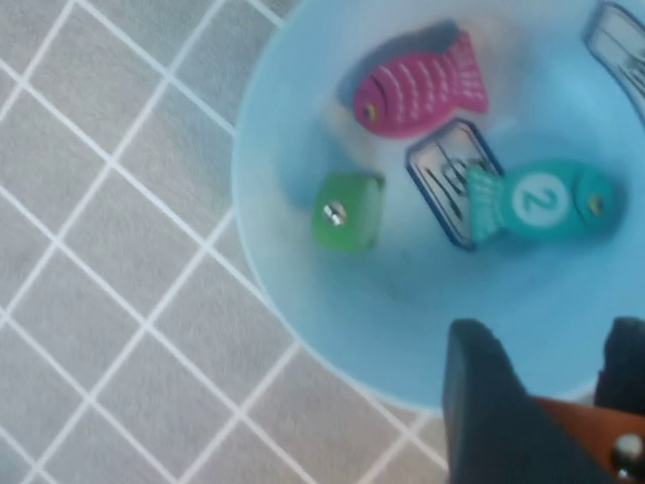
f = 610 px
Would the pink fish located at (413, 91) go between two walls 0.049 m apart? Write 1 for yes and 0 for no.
1

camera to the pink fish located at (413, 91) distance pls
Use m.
0.19 m

